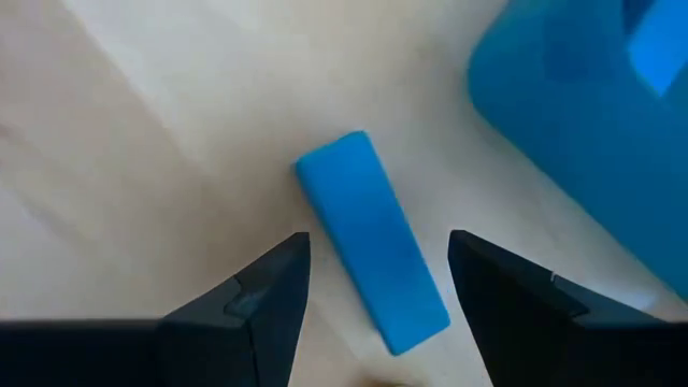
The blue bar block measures 27 mm across.
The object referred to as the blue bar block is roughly 79 mm long.
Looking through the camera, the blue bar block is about 121 mm away.
